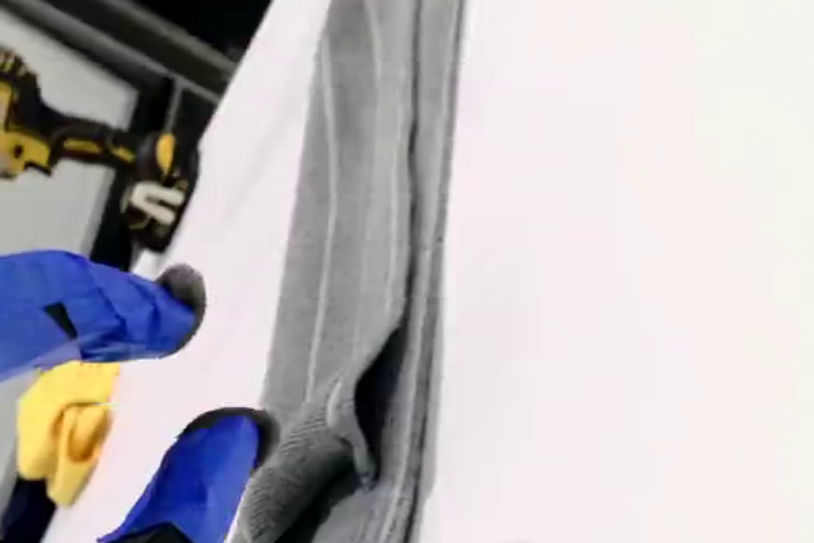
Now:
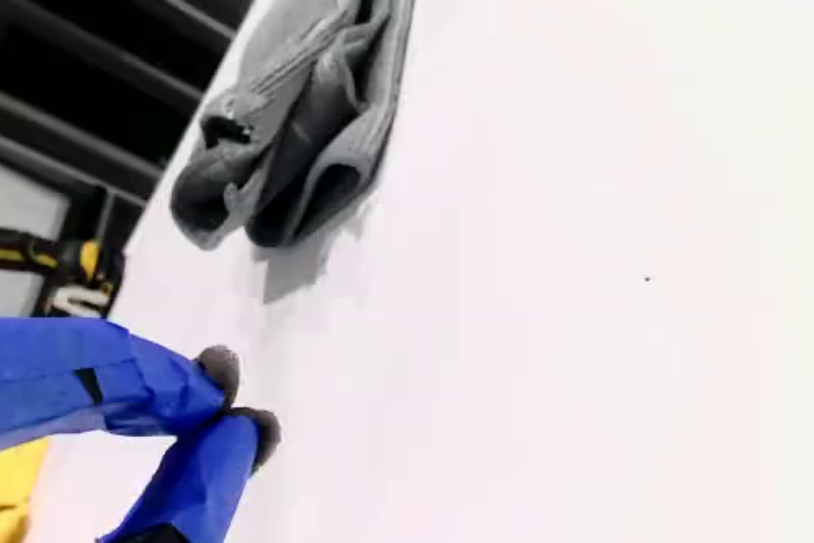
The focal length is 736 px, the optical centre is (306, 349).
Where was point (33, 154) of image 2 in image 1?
[105, 43]
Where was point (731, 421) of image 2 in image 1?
out of view
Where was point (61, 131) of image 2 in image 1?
[133, 18]
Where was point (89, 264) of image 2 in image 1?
[164, 159]
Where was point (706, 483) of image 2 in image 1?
out of view
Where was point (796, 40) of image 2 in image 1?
out of view
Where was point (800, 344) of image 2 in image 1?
out of view
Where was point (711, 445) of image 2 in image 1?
out of view
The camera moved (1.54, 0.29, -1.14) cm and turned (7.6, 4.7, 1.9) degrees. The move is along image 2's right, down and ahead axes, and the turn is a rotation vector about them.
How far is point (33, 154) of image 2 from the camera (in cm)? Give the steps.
Same point in image 1: (105, 43)
Lens distortion: small
Corrected for the turn = (105, 43) rotated by (-7.6, -4.7, -1.9) degrees = (41, 153)
Shift in x = 41 - 33 = 8 px, too small to triangulate
Depth by eye ≈ 103.0 cm
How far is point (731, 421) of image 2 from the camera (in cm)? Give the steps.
Same point in image 1: out of view, so can't triangulate
Depth by eye ≈ 12.5 cm
